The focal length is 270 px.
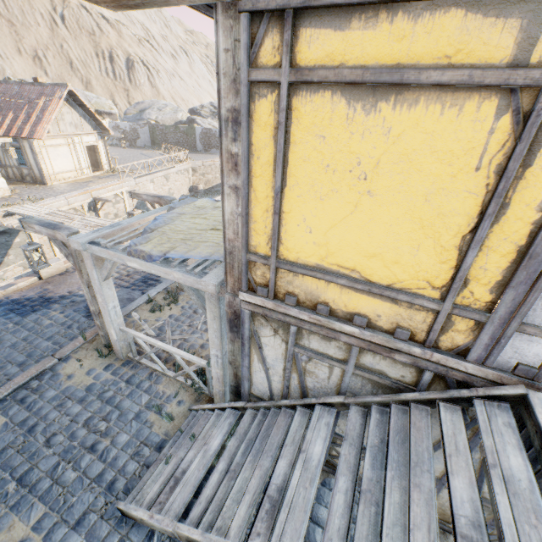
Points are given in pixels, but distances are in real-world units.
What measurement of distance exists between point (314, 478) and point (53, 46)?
7889 centimetres

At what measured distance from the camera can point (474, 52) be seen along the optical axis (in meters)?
1.77

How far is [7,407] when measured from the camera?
5184 millimetres

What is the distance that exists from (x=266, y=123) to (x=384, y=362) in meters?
2.84

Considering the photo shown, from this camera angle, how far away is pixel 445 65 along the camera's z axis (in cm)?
185

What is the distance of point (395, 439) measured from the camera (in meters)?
2.73

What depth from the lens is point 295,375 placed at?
12.6 ft

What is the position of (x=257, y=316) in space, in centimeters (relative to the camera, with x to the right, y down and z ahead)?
(-19, 61, 364)

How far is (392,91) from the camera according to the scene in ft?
6.66

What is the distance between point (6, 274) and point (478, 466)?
1935 cm

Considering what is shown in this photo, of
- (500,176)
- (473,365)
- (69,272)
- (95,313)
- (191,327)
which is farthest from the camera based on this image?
(69,272)

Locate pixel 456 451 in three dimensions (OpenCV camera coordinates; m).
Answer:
(1.63, 1.58, 2.37)

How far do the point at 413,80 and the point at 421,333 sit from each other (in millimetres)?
2244

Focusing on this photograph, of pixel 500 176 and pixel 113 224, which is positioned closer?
pixel 500 176

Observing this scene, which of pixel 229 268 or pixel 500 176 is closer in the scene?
pixel 500 176

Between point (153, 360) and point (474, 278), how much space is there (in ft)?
20.8

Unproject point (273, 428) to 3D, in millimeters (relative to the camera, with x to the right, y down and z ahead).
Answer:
(29, 2163, 3711)

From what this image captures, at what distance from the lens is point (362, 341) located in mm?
3053

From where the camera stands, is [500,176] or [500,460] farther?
[500,460]

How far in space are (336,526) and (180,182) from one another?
2947cm

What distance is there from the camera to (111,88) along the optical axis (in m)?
53.4

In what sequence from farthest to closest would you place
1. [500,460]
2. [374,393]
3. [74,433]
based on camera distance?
[74,433], [374,393], [500,460]

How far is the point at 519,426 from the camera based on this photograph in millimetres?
2506
